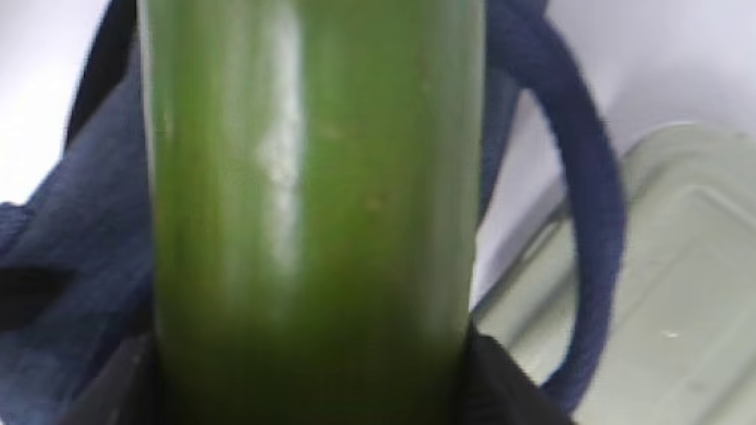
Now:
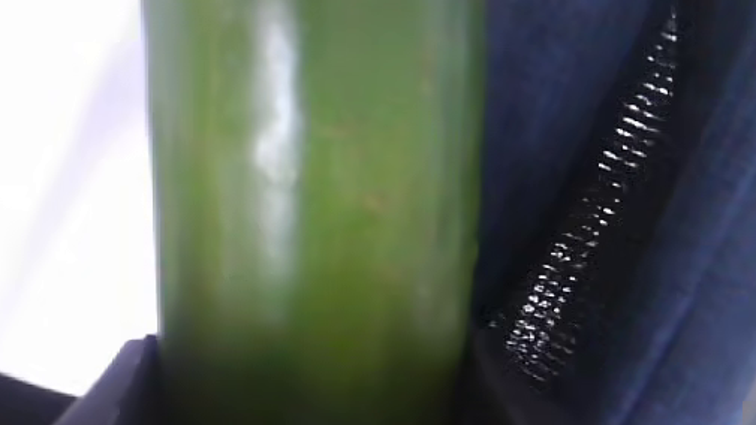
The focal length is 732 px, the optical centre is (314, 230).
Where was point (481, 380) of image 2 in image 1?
on the gripper
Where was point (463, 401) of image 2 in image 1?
on the gripper
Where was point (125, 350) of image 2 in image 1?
on the gripper
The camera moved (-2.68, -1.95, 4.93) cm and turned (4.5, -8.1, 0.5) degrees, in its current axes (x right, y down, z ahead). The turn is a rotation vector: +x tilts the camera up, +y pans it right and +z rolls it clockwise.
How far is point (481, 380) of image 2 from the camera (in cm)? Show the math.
Same point in image 1: it moves with the camera, so can't triangulate
Depth by eye ≈ 9.9 cm
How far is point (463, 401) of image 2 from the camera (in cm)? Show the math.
Same point in image 1: it moves with the camera, so can't triangulate
Depth by eye ≈ 10.4 cm
